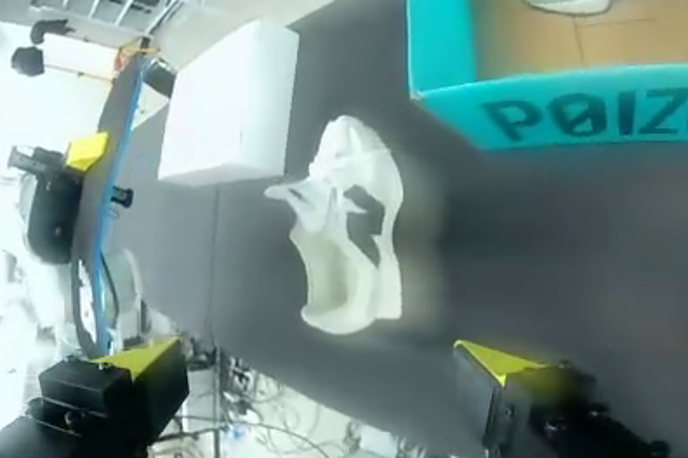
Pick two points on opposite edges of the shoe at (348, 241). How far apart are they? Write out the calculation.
Physical size ≈ 25.0 cm
Endpoints: (320, 141), (372, 321)
Size in pixels = √((372 − 320)² + (321 − 141)²) = 187 px
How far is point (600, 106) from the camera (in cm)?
22.0
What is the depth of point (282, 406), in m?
1.714
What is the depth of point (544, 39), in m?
0.332
